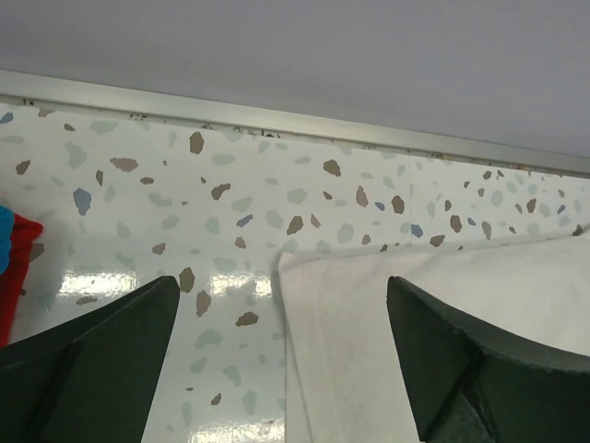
the white cloth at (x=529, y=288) sideways correction	26.3 cm right
approach-axis distance from fingertips to the white cloth	12.8 cm
